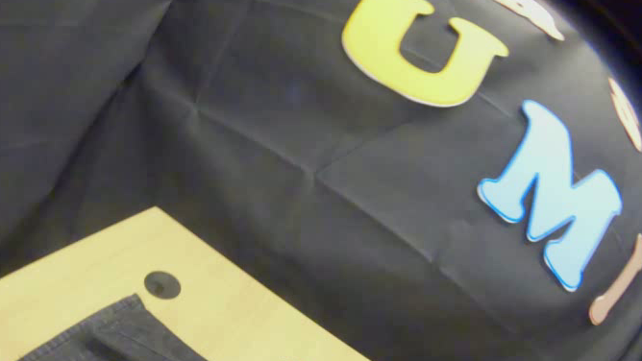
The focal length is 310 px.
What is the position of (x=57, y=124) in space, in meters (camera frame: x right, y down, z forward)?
(-0.696, -0.234, 0.622)

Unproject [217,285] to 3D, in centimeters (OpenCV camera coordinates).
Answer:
(-17.4, 20.7, 48.2)

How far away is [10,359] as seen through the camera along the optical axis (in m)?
0.14

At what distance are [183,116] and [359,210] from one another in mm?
544

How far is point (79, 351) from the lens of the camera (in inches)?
8.46

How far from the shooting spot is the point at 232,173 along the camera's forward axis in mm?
750

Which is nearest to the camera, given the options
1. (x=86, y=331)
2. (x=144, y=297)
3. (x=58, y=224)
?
(x=86, y=331)

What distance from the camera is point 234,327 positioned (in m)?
0.41

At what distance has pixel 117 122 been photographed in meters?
0.82

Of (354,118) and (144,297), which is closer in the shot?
(144,297)

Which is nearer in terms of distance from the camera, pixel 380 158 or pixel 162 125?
pixel 380 158

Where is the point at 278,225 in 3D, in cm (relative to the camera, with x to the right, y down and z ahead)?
(-10.1, 12.1, 72.1)

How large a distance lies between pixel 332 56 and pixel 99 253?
2.279 ft

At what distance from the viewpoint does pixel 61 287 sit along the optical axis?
282 mm

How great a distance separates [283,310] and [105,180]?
787mm

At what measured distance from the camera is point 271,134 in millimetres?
729

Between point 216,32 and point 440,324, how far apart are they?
39.96 inches

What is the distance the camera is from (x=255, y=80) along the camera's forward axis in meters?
0.74

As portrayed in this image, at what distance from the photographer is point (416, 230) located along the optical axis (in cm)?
65.3

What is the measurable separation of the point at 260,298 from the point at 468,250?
0.47 metres

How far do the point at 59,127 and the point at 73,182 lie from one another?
274mm

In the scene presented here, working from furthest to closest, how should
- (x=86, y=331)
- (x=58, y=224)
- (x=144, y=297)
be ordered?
(x=58, y=224)
(x=144, y=297)
(x=86, y=331)

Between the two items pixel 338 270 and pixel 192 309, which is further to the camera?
pixel 338 270
